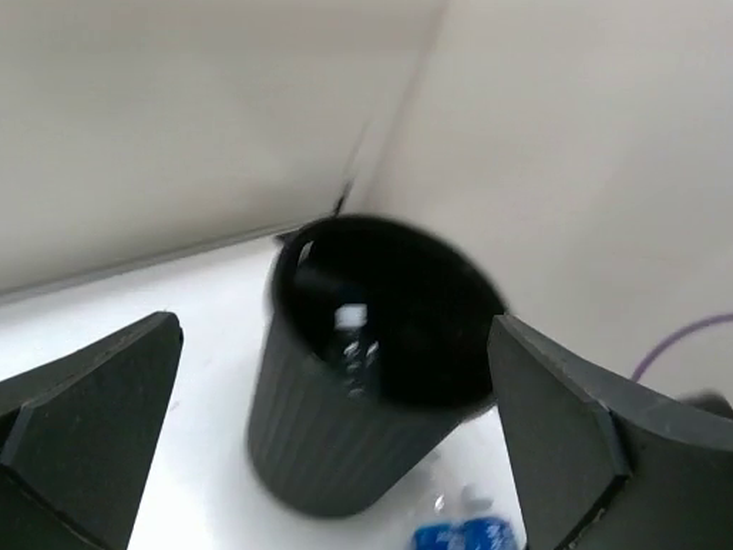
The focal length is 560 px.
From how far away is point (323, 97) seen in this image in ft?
2.601

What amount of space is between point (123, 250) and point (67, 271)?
7.6 centimetres

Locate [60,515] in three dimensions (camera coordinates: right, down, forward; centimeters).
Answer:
(-5.1, 4.0, 9.1)

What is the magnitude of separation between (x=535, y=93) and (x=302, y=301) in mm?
427

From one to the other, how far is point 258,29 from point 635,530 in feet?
2.207

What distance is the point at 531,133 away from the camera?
2.499 ft

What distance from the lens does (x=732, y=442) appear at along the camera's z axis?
2.65 inches

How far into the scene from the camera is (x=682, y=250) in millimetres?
662

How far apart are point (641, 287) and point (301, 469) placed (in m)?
0.476

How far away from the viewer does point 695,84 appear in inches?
23.72

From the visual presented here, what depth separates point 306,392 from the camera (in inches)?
18.03

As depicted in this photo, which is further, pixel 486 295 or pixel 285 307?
pixel 486 295

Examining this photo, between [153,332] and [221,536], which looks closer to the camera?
[153,332]

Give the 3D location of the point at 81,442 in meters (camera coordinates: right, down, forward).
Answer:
(-0.051, 0.030, 0.098)

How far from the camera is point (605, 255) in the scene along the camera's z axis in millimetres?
733

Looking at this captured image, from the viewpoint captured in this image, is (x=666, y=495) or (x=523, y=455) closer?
(x=666, y=495)

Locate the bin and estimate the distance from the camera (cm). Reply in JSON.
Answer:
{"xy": [333, 415], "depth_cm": 46.0}

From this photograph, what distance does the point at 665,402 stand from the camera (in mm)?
90
